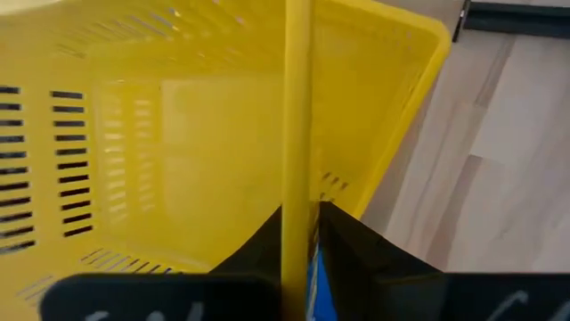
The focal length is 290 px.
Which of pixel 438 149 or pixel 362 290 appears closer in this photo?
pixel 362 290

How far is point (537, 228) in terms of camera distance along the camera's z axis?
0.292 metres

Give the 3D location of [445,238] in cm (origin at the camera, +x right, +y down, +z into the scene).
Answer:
(19.2, 8.9, 33.8)

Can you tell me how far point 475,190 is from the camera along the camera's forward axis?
0.312 metres

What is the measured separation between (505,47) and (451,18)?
0.057 metres

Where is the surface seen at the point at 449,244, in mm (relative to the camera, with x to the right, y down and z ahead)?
(196, 96, 338)

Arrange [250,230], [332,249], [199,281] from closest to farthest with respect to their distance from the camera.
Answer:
[199,281] → [332,249] → [250,230]

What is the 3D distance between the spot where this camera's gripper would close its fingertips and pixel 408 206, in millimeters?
284

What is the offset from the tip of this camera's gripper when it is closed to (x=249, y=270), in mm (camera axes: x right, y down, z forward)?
(-17, 3, -51)

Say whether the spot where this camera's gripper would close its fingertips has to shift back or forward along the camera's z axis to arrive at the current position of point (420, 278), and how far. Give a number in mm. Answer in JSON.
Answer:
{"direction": "back", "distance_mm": 65}

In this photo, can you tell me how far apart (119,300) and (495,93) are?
0.349 metres

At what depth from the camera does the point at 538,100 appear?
0.268 m

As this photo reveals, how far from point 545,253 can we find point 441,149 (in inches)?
5.67

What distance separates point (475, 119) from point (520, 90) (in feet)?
0.142

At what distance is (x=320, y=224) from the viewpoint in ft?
0.334

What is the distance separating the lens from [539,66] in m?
0.263

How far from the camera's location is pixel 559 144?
0.879 ft

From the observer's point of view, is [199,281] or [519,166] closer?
[199,281]

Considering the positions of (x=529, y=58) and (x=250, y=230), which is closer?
(x=250, y=230)

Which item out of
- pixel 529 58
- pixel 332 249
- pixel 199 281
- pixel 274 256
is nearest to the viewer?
pixel 199 281

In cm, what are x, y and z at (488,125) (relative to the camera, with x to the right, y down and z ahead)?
(21.0, -3.8, 29.2)

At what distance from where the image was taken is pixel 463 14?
27.1 centimetres

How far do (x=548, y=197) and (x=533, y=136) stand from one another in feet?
0.203

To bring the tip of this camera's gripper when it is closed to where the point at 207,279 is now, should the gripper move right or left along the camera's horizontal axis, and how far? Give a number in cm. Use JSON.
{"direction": "left", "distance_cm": 1.9}

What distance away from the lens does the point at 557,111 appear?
0.264 metres

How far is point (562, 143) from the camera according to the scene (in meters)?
0.267

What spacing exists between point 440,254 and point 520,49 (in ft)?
0.758
